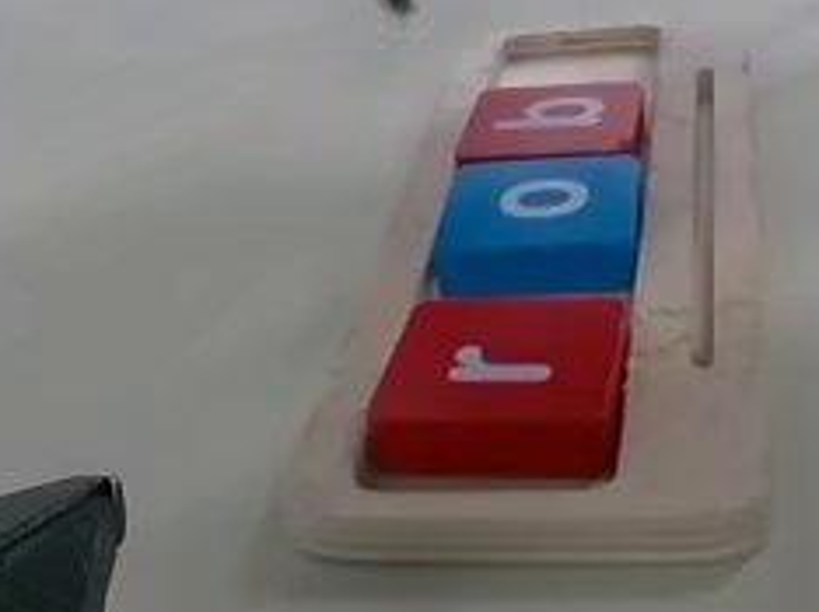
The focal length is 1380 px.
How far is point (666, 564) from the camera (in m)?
0.16
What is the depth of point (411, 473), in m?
0.17
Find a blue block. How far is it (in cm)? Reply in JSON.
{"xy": [533, 229], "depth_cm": 21.0}
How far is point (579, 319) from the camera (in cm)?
18.7
